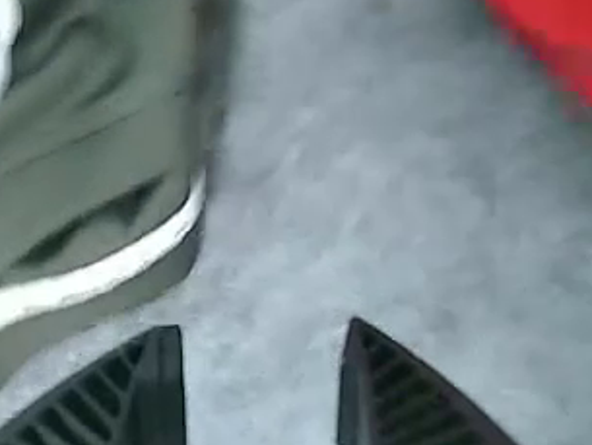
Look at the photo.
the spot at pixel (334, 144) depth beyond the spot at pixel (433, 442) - 0.134 m.
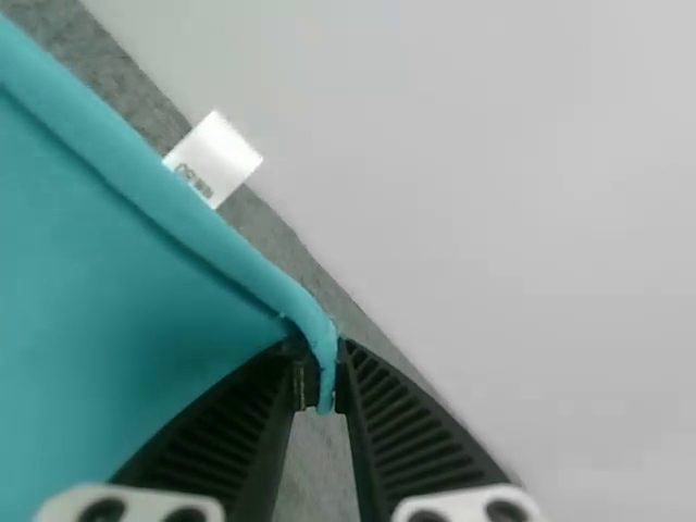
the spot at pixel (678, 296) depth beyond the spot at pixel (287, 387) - 0.228 m.
